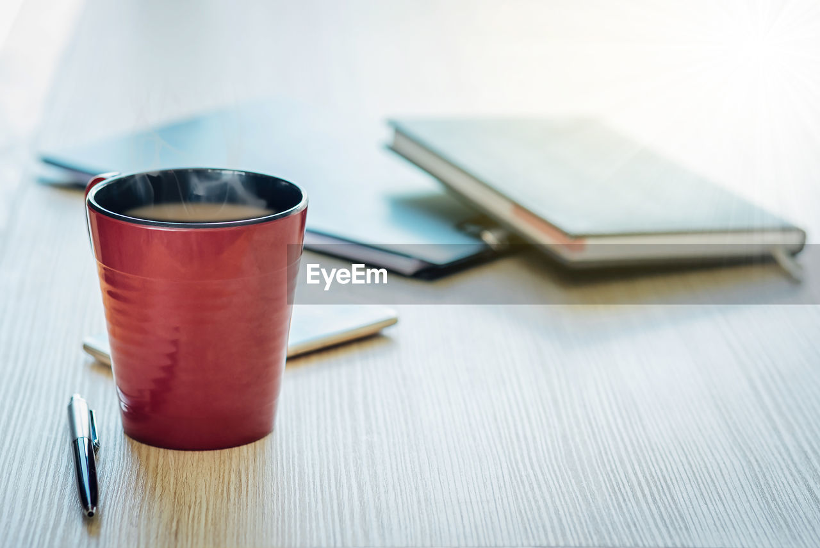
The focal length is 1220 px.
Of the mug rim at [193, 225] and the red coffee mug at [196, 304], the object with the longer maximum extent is the red coffee mug.
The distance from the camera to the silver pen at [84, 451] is 0.48 m.
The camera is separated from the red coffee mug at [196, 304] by 0.46 m.
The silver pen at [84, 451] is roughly 0.01 m across.
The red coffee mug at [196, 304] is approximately 0.07 m in width.
